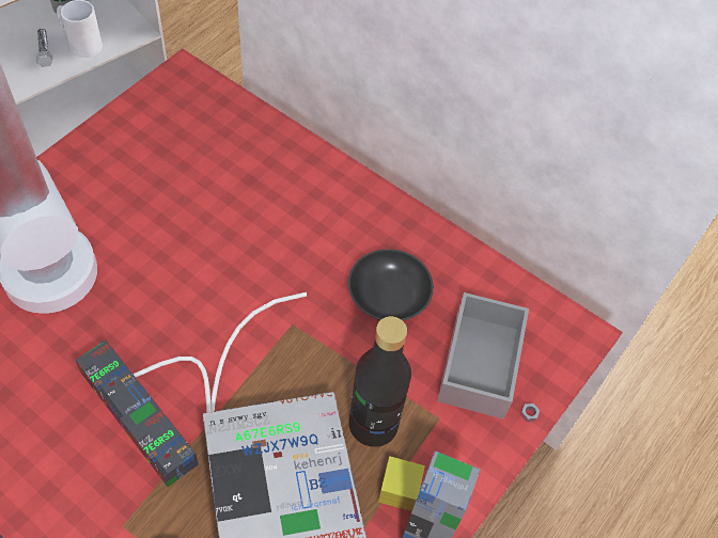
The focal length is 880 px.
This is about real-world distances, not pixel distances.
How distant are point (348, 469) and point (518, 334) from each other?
28.7 cm

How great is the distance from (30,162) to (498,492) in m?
0.644

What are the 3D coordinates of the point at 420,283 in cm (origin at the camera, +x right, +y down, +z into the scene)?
(8.0, 1.9, 116.0)

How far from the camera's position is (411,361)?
1.110 meters

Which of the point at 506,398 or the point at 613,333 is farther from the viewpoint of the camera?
the point at 613,333

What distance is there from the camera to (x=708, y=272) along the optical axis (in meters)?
2.037

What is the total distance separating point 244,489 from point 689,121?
0.663 m

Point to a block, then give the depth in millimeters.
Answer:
(401, 484), 979 millimeters

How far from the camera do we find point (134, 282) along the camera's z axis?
3.762 feet

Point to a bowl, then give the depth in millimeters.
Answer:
[390,284], 1166 millimeters

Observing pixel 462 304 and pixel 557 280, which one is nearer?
pixel 462 304

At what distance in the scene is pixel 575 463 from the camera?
5.785 feet

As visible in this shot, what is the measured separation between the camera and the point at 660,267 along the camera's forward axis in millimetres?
1242

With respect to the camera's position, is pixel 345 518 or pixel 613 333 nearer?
pixel 345 518

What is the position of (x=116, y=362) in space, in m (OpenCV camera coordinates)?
(-0.290, 0.112, 1.041)

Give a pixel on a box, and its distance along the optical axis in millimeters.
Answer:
[441, 497], 821 millimeters

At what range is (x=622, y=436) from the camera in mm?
1803

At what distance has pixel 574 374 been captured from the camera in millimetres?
1115

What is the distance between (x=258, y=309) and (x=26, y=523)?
1.228 feet

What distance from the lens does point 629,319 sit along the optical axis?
1.360 m
